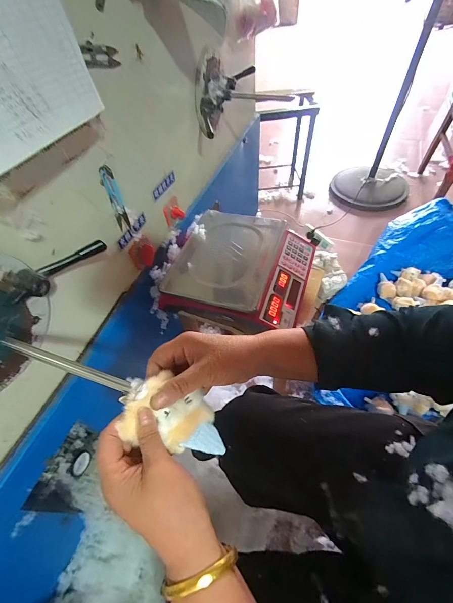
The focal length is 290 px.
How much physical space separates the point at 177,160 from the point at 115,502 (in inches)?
27.35

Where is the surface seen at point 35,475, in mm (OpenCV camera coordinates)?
(-317, 289, 481)

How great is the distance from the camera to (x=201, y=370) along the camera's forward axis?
27.8 centimetres

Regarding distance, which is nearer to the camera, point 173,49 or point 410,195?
point 173,49

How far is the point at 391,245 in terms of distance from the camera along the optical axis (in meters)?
1.28

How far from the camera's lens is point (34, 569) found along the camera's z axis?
0.54 m

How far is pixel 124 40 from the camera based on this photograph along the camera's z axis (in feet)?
1.51

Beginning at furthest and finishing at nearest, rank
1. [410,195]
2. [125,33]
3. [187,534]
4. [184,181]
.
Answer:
[410,195], [184,181], [125,33], [187,534]

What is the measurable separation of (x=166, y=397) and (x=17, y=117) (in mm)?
322

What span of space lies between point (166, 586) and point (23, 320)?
1.173 ft

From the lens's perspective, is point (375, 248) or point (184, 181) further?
point (375, 248)

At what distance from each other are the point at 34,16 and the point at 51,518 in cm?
75.2

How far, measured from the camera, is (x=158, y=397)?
10.83 inches

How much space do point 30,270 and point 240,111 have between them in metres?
1.01

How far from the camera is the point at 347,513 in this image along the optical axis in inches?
15.03

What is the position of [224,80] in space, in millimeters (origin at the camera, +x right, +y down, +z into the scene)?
(-5, -572, 752)

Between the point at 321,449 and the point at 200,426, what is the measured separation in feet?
0.73

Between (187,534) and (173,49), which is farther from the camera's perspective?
(173,49)

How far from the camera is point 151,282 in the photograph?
663 millimetres

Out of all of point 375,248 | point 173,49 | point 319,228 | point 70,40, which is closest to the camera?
point 70,40

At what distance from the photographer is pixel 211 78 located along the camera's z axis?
0.72 m

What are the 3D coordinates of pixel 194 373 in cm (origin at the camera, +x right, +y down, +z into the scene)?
(-3.0, 6.8, 27.7)

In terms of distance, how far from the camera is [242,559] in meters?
0.39
